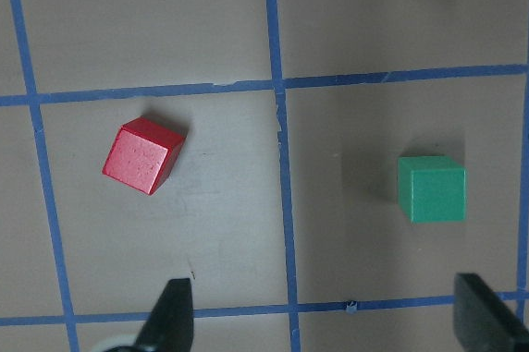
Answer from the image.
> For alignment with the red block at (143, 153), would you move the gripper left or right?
left
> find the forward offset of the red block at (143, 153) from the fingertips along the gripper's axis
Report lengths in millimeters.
216 mm
